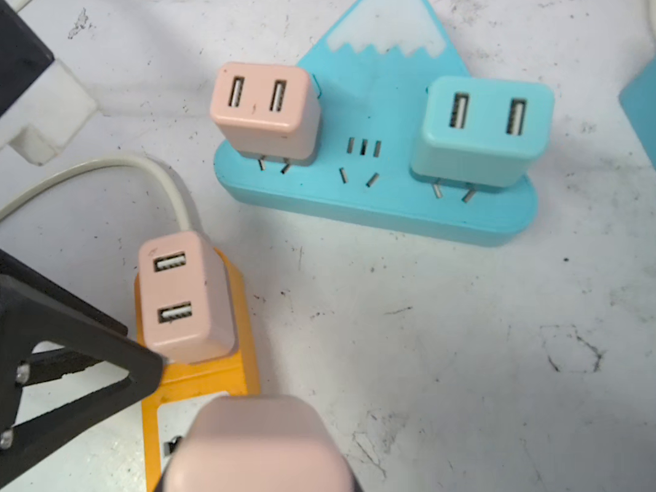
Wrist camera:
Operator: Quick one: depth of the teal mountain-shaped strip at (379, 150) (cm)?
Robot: 20.4 centimetres
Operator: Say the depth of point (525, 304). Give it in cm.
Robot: 21.4 centimetres
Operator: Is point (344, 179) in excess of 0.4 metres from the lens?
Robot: no
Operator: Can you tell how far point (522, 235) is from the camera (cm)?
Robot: 22.4 centimetres
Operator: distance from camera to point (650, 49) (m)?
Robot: 0.255 metres
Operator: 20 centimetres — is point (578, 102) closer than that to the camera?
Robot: no
